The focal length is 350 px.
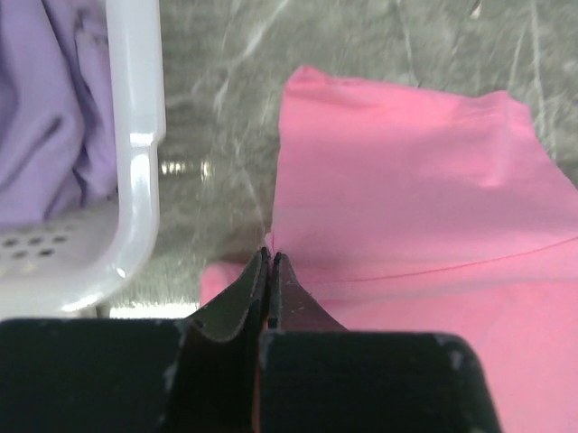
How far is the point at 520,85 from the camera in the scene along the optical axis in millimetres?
257

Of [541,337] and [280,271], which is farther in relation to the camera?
[541,337]

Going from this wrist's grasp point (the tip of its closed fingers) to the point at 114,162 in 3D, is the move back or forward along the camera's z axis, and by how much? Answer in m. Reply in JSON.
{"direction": "forward", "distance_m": 0.024}

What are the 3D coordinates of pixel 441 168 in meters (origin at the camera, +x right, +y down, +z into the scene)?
(0.103, -0.034, 0.236)

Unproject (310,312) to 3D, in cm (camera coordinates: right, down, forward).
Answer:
(0.5, 2.2, 8.5)

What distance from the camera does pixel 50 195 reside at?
16.2cm

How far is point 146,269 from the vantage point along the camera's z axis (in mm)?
233

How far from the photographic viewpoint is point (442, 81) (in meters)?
0.248

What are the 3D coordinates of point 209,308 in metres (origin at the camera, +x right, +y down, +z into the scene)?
(-0.019, 0.022, 0.087)

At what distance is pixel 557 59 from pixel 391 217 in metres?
0.180

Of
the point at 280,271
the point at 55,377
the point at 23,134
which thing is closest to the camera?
the point at 55,377

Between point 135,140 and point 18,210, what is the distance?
0.080m

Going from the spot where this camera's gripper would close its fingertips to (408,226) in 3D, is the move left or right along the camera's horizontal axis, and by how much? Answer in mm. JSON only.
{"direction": "right", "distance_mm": 84}

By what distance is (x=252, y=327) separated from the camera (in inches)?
3.05

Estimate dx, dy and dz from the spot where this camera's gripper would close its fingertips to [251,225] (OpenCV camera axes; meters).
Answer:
(-0.019, -0.013, 0.090)

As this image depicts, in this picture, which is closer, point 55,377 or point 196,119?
point 55,377

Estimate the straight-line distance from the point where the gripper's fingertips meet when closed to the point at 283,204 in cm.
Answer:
8.5

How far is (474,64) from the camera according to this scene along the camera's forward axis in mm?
250

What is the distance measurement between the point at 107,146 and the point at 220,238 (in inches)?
3.70

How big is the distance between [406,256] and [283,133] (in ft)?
0.376

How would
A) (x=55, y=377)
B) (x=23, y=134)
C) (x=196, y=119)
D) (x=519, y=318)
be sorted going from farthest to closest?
(x=519, y=318) > (x=196, y=119) > (x=23, y=134) > (x=55, y=377)

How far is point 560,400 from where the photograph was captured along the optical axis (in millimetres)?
292

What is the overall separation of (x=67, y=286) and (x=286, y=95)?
168 millimetres

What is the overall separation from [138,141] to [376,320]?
7.51 inches

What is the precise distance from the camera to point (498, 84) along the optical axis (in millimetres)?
255

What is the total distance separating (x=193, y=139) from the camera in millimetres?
227
